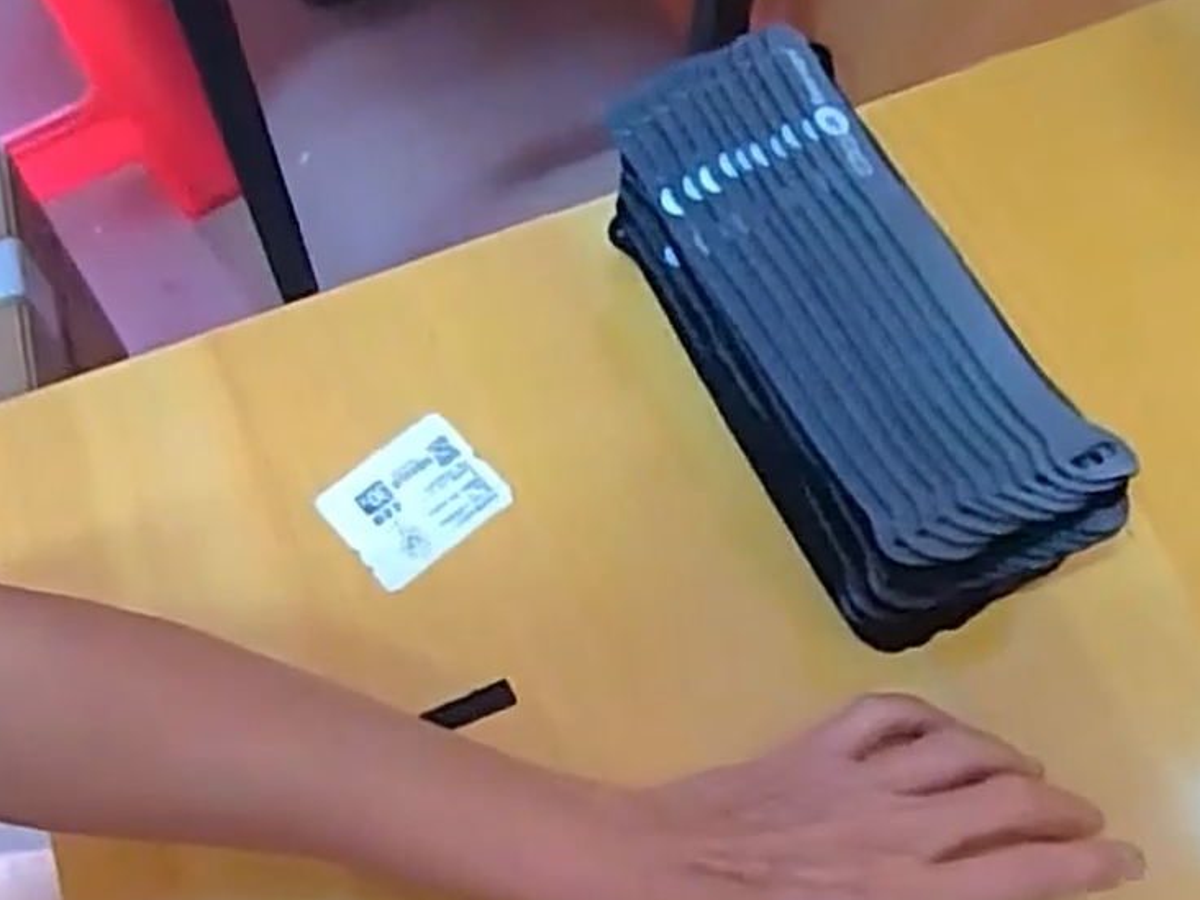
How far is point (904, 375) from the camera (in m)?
0.397
